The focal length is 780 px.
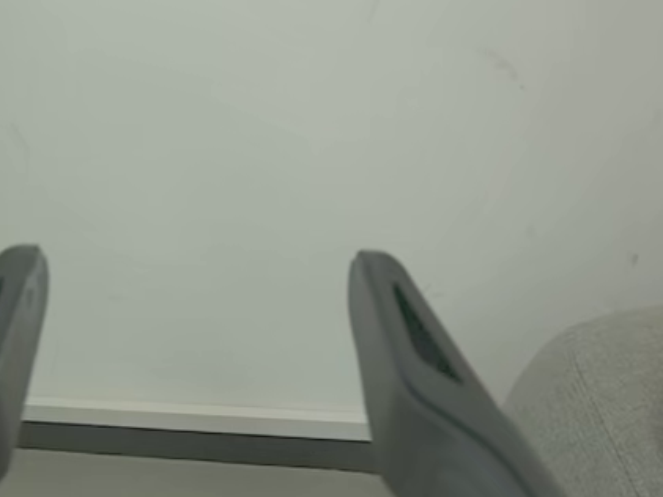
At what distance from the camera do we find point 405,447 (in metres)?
0.086

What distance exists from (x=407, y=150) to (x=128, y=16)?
0.264 meters

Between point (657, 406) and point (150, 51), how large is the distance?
46.2 cm

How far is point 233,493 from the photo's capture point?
80.2cm

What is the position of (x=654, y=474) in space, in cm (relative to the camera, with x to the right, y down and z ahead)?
(14.2, 10.1, 37.1)

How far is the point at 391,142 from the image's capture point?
2.220ft

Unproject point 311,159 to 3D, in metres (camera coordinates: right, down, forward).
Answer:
(-0.020, -0.079, 0.684)

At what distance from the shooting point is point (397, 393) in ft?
0.285

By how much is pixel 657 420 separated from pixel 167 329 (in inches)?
19.26

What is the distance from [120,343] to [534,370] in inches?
17.11

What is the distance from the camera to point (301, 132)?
26.50 inches

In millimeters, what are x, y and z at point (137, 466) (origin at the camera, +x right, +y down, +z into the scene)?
(-212, 238, 828)

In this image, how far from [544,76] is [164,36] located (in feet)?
1.027

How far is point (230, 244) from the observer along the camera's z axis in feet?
2.370

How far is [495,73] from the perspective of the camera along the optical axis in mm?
650

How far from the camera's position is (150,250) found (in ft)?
2.384

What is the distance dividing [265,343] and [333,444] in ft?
0.442

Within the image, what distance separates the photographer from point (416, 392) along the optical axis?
0.084 m
